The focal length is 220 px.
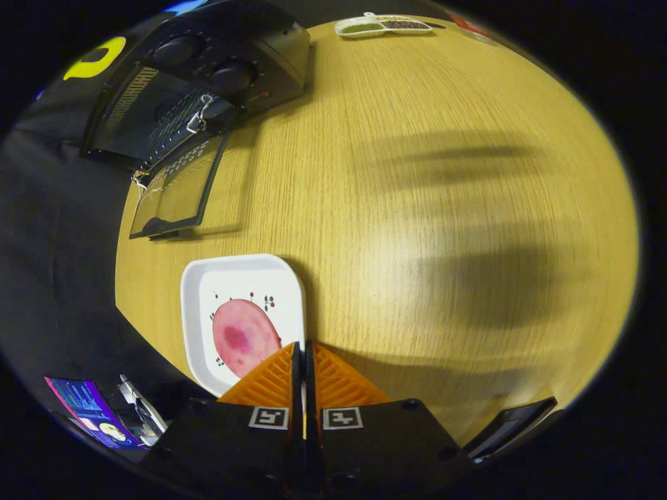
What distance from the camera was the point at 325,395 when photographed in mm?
80

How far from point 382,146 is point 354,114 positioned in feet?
0.148

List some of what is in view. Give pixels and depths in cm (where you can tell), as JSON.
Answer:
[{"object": "wood-grain table", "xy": [449, 208], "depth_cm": 11.6}, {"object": "square white plate", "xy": [206, 292], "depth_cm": 18.5}, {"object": "toaster oven", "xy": [192, 90]}, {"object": "round pink ham slice", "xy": [243, 337], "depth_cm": 15.5}]

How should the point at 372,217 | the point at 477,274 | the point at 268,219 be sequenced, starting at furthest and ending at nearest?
the point at 268,219 > the point at 372,217 > the point at 477,274

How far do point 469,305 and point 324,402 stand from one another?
9.5cm

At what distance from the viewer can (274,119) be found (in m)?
0.181

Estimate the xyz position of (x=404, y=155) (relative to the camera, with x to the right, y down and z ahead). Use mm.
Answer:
(48, -70, 128)

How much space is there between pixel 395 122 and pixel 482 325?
0.161m

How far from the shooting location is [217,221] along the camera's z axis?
0.653 ft

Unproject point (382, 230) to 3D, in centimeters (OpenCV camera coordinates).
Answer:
(3.0, -1.3, 13.2)

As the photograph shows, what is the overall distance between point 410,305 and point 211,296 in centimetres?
16.9

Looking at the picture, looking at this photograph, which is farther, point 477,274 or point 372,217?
point 372,217

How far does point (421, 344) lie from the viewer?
0.377ft

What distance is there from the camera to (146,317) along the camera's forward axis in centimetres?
28.5

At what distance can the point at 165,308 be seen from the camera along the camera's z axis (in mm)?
246

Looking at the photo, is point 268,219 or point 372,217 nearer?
point 372,217

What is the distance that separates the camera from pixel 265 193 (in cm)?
17.4

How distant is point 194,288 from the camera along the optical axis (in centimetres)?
18.6
